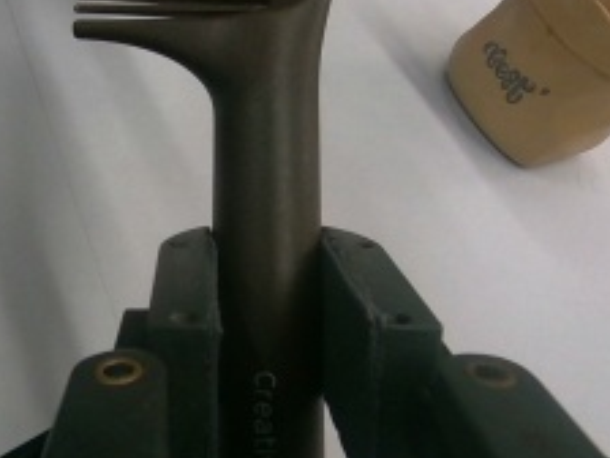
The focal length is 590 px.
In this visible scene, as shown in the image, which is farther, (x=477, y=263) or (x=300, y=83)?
(x=477, y=263)

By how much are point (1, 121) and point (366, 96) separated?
0.170 m

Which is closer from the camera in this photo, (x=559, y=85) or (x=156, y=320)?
(x=156, y=320)

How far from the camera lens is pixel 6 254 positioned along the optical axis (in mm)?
190

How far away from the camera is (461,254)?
10.35 inches

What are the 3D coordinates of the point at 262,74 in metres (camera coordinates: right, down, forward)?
(-0.007, -0.023, 0.090)

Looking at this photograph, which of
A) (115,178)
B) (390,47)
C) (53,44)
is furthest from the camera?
(390,47)

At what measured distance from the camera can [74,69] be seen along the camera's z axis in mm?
245

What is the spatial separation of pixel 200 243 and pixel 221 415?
0.087 feet

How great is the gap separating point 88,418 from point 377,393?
3.5 cm

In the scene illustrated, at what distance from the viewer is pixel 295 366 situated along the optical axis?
0.281 feet

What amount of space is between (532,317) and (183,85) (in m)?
0.177

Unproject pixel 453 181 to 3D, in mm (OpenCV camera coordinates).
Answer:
(67, -22, 287)

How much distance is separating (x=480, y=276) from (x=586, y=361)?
5.2 cm

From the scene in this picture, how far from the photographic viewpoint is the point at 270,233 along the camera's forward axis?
88 millimetres

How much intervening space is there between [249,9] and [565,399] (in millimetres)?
207

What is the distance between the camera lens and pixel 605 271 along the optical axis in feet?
0.945

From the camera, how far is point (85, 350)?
0.182m

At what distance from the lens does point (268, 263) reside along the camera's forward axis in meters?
0.087

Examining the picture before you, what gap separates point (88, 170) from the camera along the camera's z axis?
220 mm

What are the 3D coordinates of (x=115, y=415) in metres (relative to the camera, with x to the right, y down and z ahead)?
(-0.020, 0.020, 0.060)

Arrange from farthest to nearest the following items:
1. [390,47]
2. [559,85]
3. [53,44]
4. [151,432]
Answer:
[390,47] > [559,85] > [53,44] > [151,432]

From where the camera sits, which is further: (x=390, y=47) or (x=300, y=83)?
(x=390, y=47)
